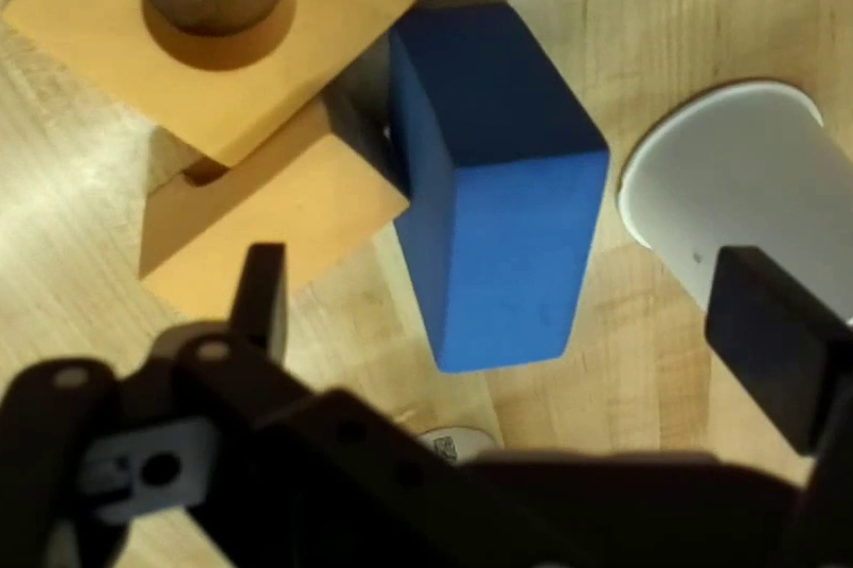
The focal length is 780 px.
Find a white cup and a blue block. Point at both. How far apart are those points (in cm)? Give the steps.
White cup: at (742, 177), depth ≈ 25.4 cm
Blue block: at (501, 147), depth ≈ 18.3 cm
Offset across the image ≈ 9.2 cm
Depth offset = 25.4 - 18.3 = 7.1 cm
Total distance = √(offset across the image² + depth offset²) = √(9.2² + 7.1²) = 11.6 cm
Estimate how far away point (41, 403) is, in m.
0.099
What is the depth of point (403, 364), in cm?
34.3
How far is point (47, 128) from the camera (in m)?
0.236
